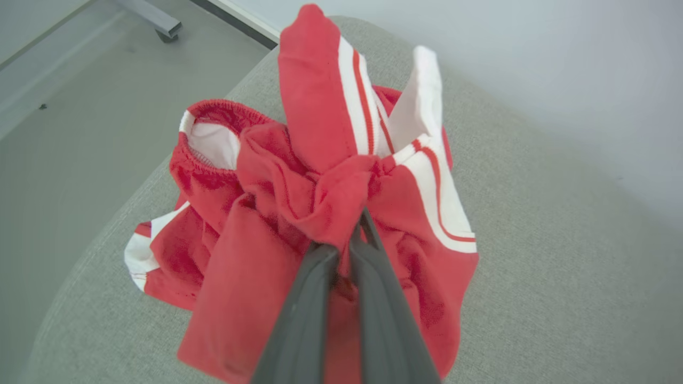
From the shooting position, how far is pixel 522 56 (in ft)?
1.21

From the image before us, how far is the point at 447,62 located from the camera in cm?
41.9

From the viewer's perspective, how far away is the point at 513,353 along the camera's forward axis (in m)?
0.22

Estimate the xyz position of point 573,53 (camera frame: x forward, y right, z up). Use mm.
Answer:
(337, 316, 206)

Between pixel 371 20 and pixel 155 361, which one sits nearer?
pixel 155 361

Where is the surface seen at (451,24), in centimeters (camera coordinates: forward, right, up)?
(37.1, 15.8, 26.5)

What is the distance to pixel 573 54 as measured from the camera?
337 mm

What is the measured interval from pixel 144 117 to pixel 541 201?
73.1 centimetres

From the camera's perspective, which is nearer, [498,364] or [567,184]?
[498,364]

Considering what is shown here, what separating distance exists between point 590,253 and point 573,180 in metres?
0.09

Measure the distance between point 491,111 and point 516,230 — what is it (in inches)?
6.17

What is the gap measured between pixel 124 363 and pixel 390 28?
52.4 centimetres

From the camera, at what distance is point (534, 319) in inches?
9.22

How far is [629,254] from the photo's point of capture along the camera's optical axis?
0.28 meters

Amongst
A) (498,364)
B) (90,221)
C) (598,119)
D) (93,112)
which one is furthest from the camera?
(93,112)

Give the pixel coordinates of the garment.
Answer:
(298, 160)

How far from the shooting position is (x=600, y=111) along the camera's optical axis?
380mm

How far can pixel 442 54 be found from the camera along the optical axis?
1.352 ft
